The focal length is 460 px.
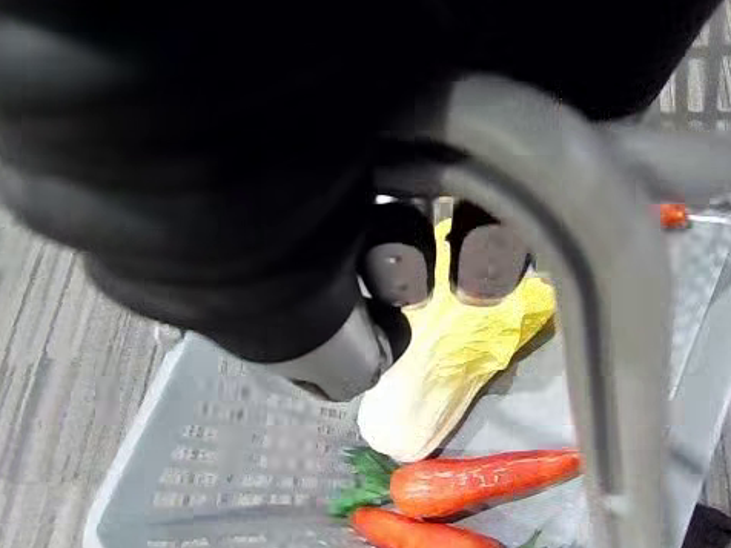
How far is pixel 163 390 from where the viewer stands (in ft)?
0.940

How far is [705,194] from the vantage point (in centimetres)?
6.6

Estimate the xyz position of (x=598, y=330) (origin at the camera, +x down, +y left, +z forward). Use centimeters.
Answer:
(0.8, -3.4, 6.4)

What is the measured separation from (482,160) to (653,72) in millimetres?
25

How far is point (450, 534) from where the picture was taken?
29.9cm

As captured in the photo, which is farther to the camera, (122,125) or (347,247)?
(347,247)

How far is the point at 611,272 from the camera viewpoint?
0.059 meters

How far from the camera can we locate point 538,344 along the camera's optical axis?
356 millimetres

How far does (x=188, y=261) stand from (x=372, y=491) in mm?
334

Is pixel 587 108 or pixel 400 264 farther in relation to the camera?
pixel 400 264

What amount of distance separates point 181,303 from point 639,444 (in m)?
0.080

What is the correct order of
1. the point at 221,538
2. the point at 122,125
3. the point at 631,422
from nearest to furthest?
the point at 122,125
the point at 631,422
the point at 221,538

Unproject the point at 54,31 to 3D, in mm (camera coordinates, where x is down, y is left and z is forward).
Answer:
(-21, 27, 45)

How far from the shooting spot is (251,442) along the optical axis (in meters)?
0.328

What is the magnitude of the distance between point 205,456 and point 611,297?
1.005ft

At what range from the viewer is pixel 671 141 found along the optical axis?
6.2 centimetres

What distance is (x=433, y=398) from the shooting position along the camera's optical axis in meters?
0.343
